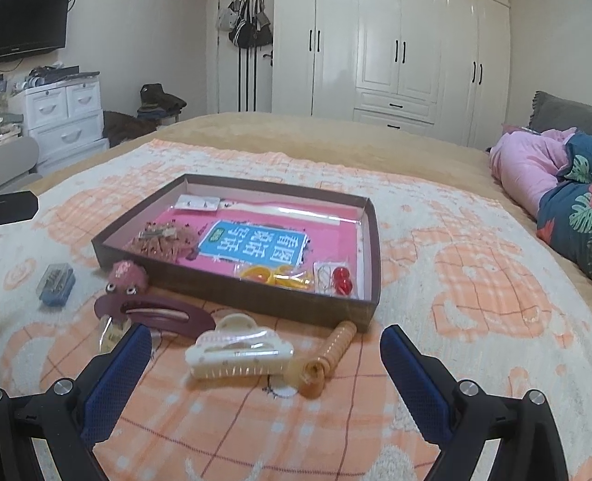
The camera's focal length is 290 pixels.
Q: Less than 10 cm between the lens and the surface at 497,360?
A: no
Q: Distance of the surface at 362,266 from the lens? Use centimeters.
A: 32.5
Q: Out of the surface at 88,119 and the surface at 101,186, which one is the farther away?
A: surface at 88,119
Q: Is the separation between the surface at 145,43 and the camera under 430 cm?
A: yes
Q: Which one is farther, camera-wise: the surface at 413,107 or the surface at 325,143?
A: surface at 413,107
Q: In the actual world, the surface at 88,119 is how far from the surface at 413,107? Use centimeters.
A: 261.8
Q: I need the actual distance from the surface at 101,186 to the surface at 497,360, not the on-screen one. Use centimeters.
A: 68.0
